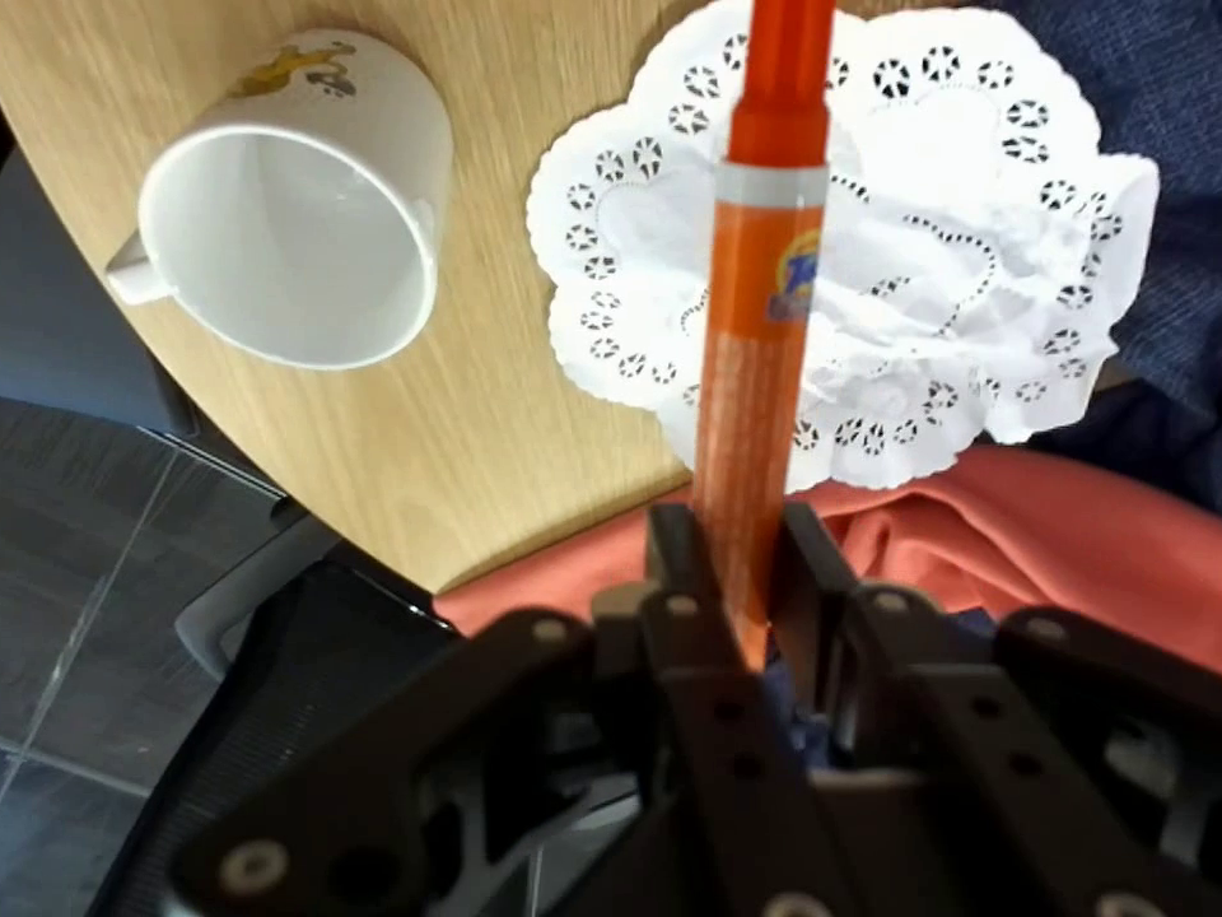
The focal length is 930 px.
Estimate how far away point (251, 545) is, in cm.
188.8
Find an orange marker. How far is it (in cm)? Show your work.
Position in the image: (774, 173)
Endpoints: (708, 327), (805, 335)
Span in the image = √((805 - 708)² + (335 - 327)²) = 97 px
Real span ≈ 1.4 cm
Distance from the camera = focal length × real span / span in the image = 930 × 1.4 / 97 = 13.4 cm
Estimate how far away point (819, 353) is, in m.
0.410
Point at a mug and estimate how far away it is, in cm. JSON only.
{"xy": [293, 192], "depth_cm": 37.3}
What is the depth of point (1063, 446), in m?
0.444
